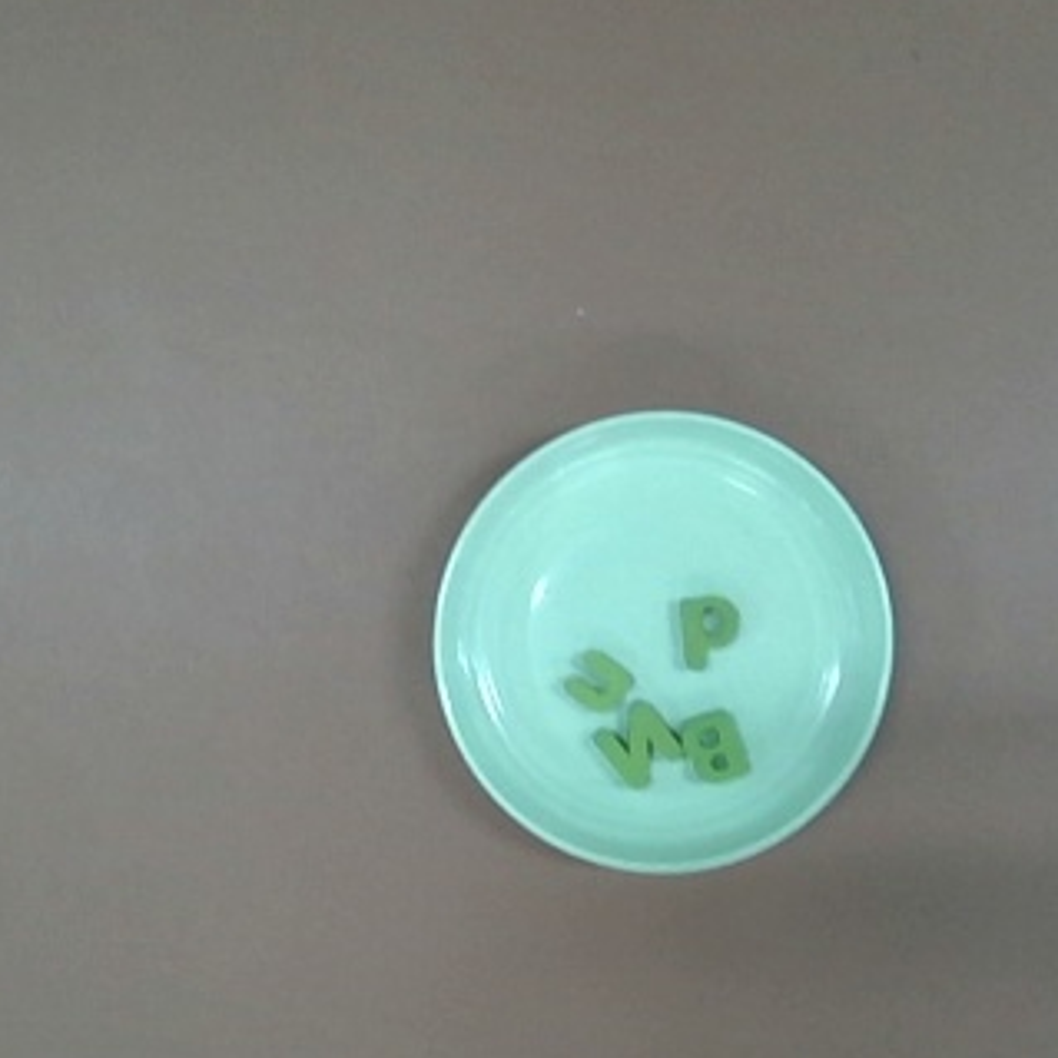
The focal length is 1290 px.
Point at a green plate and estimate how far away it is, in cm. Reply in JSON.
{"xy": [645, 515], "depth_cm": 57.5}
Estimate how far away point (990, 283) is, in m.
0.578
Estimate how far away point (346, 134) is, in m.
0.562
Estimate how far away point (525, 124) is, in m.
0.564
